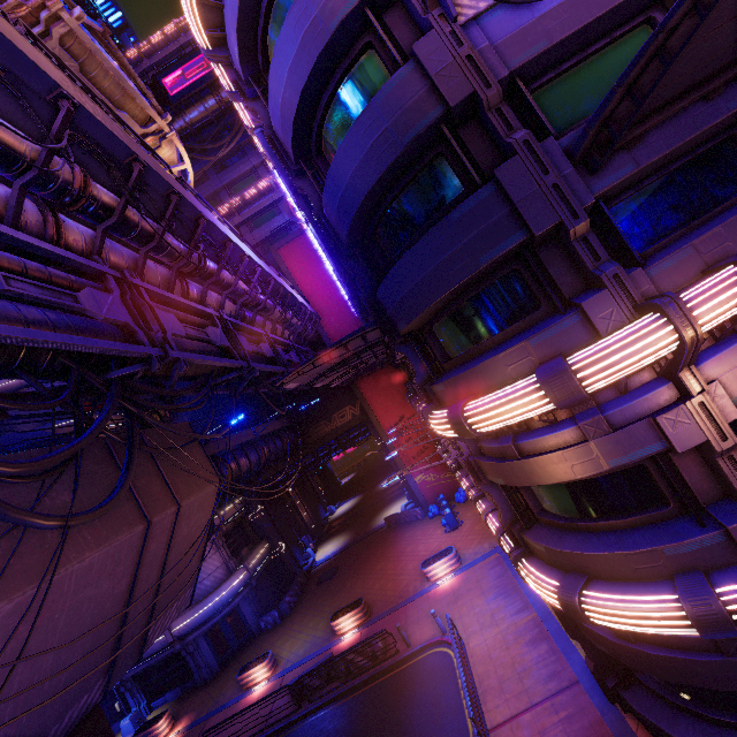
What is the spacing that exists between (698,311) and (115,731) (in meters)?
39.2

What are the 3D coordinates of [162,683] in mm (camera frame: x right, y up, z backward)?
(-14128, -21648, -25328)

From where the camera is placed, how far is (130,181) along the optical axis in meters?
8.87

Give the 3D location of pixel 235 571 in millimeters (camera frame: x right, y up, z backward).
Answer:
(-9977, -15246, -27641)

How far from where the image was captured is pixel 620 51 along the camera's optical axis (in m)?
7.87

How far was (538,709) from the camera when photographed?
11125 millimetres

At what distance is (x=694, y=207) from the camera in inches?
301

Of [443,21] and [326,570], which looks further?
[326,570]

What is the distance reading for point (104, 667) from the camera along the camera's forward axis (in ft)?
31.9

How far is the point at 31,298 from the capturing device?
244 inches

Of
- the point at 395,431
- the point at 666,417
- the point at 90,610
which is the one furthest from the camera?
the point at 395,431

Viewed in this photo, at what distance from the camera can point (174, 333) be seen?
986 cm

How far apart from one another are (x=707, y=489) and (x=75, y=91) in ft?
47.7

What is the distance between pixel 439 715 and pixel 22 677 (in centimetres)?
1260

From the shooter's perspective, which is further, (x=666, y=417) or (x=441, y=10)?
(x=441, y=10)

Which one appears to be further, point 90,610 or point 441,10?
point 90,610

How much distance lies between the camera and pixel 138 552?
9992 millimetres

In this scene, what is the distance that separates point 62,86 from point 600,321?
1084 centimetres

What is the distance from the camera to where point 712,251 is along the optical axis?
22.6 feet

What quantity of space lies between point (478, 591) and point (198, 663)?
2048cm

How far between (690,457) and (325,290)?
27728mm

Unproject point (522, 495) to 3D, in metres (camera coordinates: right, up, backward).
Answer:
(4.16, -3.45, -9.98)

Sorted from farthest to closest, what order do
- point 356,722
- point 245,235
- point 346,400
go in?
point 245,235 > point 346,400 > point 356,722
